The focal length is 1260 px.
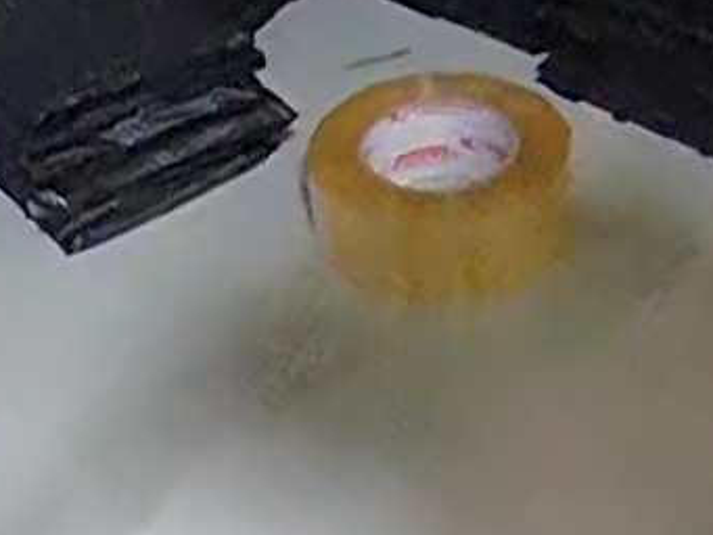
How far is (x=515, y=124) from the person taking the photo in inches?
26.13

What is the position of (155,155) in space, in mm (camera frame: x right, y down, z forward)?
(-101, -56, 647)

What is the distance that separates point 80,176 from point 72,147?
1.6cm

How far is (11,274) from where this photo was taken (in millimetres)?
710

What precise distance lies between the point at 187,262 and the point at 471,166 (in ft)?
0.570

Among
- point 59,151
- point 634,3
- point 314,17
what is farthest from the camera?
point 314,17

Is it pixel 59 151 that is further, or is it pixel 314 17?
pixel 314 17

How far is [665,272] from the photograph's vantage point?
0.732 metres

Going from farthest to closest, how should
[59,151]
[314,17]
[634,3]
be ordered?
[314,17] → [634,3] → [59,151]

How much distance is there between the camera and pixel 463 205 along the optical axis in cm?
62.0

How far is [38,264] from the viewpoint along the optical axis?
71.3 cm

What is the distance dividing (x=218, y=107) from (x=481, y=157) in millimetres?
141

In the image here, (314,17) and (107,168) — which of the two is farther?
(314,17)

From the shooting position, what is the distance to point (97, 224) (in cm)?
65.2

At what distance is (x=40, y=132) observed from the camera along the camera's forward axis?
61.9 centimetres

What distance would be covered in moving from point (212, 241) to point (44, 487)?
167mm

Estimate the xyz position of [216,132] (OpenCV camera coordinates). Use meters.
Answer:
(-0.072, -0.069, 0.656)

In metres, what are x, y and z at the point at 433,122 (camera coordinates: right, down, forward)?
(0.041, -0.077, 0.670)

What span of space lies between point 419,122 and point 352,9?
19.2cm

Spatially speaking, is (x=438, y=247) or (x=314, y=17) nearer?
(x=438, y=247)

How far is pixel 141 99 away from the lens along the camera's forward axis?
2.071ft

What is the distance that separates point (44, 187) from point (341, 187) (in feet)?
0.482

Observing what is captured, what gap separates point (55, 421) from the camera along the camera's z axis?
70.6 centimetres
